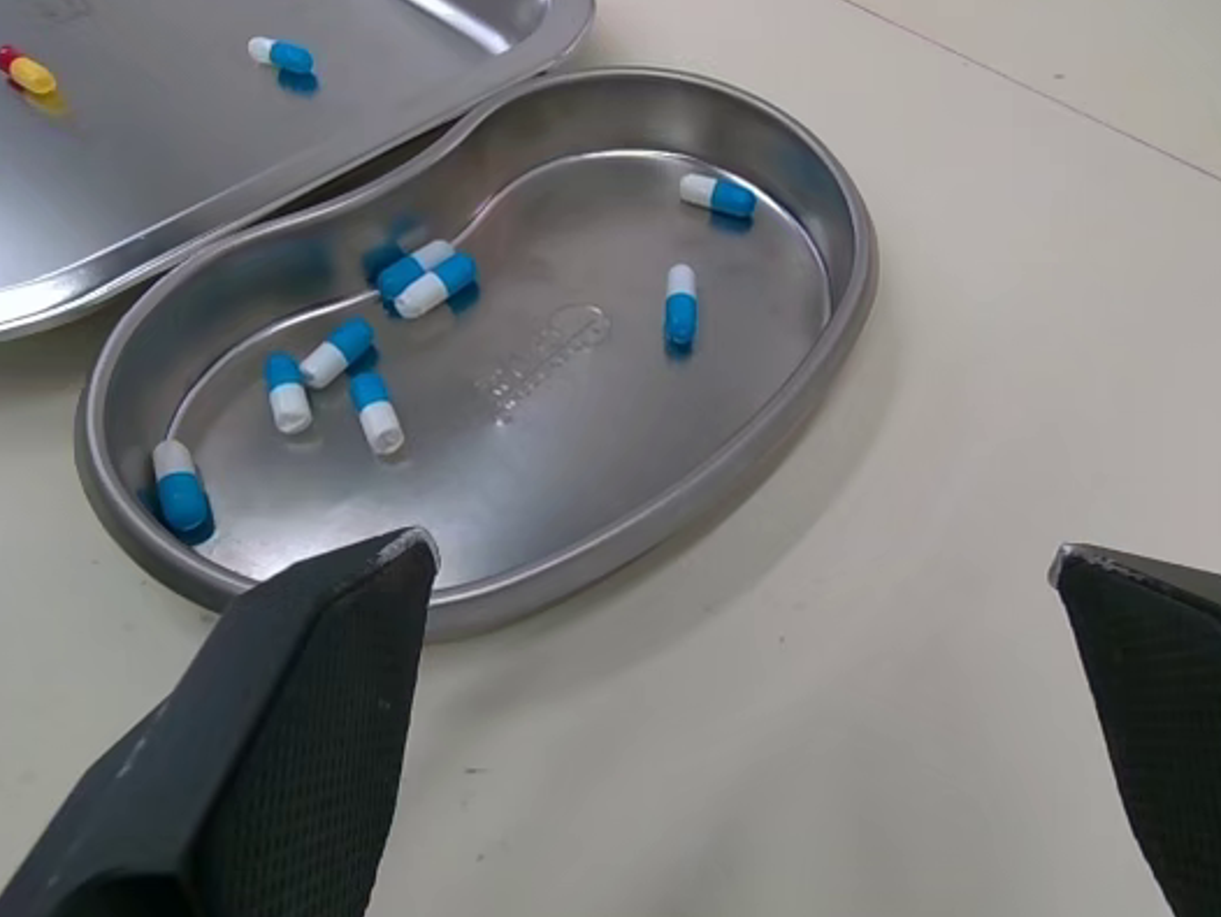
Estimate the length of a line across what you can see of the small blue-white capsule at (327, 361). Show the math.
Actual size ≈ 2.0 cm
Edges: (305, 382), (368, 324)
Apparent size = √((368 - 305)² + (382 - 324)²) = 86 px
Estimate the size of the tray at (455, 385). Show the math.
Actual size ≈ 17.1 cm
Edges: (131, 554), (850, 181)
Apparent size = √((850 - 131)² + (554 - 181)²) = 810 px
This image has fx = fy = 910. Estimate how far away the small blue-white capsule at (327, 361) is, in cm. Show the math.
Distance = focal length × actual size / apparent size = 910 × 2.0 / 86 = 21.2 cm
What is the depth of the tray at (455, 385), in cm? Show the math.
Distance = focal length × actual size / apparent size = 910 × 17.1 / 810 = 19.2 cm
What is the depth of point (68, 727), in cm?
15.6
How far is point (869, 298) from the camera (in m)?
0.197
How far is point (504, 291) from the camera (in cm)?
21.8
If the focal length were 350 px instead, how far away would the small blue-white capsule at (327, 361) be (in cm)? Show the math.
Distance = focal length × actual size / apparent size = 350 × 2.0 / 86 = 8.1 cm
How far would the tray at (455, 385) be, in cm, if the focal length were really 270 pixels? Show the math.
Distance = focal length × actual size / apparent size = 270 × 17.1 / 810 = 5.7 cm
